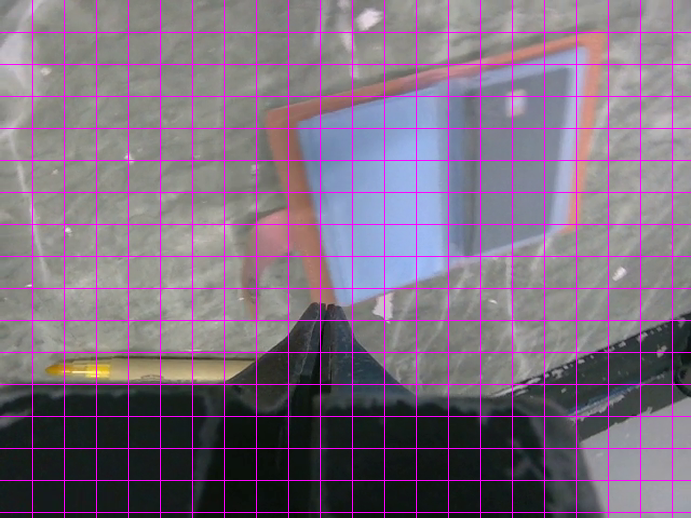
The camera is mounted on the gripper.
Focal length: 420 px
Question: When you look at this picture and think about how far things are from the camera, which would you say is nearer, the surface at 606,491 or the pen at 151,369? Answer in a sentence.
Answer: The pen at 151,369 is in front.

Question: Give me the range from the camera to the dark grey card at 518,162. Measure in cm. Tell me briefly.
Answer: About 21.3cm.

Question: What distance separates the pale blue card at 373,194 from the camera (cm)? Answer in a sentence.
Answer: The camera is 19.4cm from the pale blue card at 373,194.

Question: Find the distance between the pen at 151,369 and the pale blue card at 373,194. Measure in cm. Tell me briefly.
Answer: roughly 13.3cm

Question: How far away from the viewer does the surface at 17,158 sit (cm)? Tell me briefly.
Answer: Maybe 14.7cm.

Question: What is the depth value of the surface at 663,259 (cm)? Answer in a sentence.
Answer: I'd say 29.9cm.

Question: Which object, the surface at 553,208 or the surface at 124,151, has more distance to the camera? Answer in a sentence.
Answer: That would be the surface at 553,208.

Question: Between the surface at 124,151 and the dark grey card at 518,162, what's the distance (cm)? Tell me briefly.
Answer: Best guess: 17.9cm.

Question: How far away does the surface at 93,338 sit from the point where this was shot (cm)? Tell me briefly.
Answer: About 18.9cm from the camera.

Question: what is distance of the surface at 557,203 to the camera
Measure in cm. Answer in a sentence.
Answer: I'd say 23.0cm.

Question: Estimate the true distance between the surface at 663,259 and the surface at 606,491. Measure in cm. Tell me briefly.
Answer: 32.6cm

